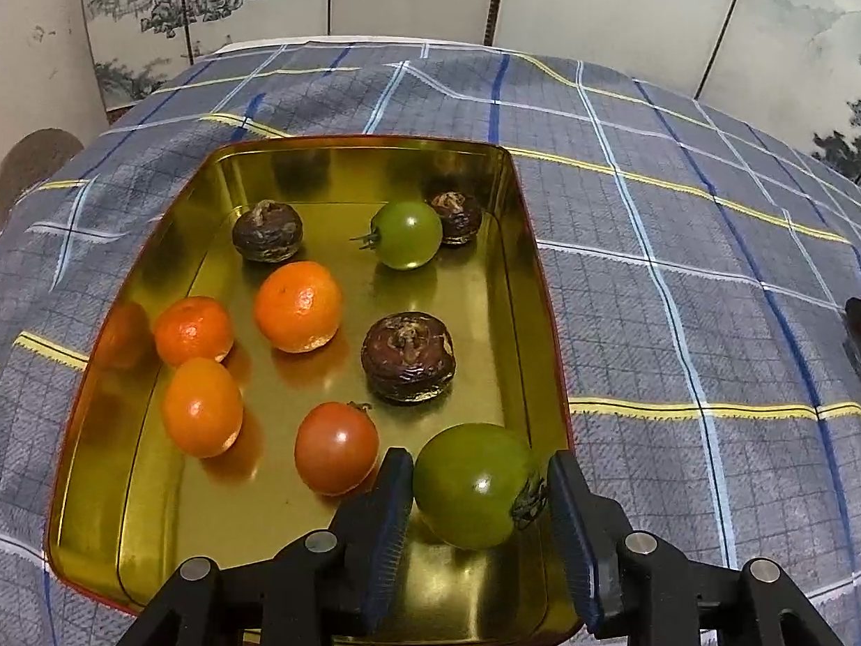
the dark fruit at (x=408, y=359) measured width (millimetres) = 37
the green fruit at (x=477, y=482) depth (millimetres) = 110
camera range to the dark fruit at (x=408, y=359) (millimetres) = 163
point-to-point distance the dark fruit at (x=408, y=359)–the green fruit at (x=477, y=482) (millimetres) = 67
